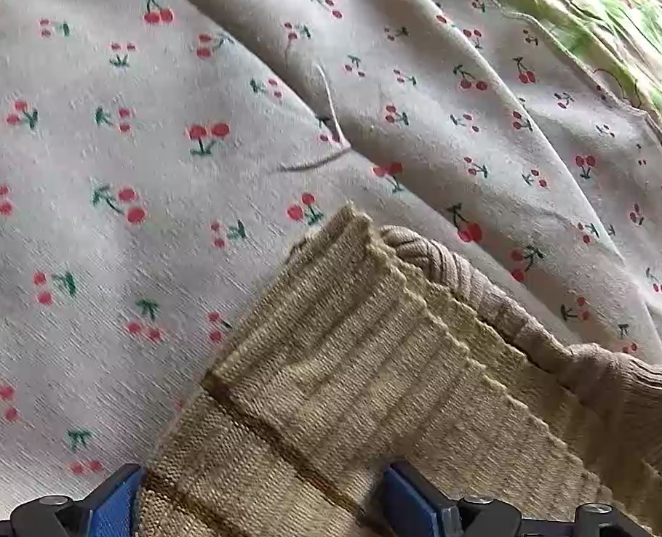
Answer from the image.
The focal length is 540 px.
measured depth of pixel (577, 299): 8.5 inches.
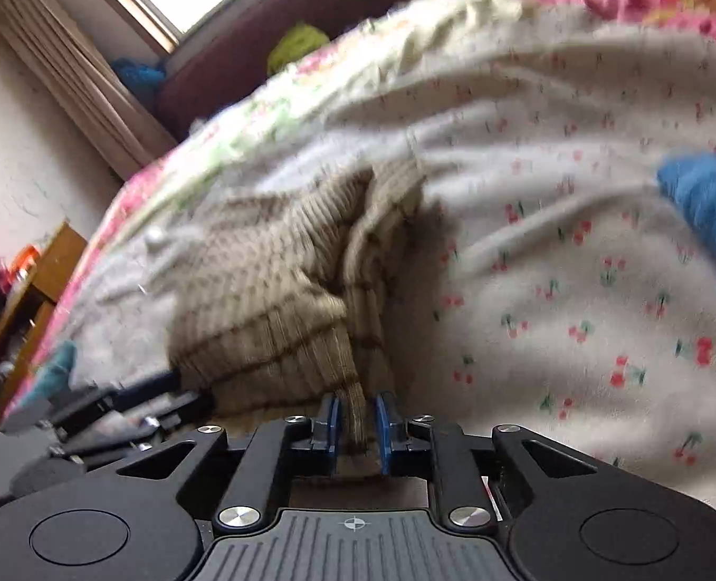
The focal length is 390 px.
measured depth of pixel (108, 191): 85.0 inches.
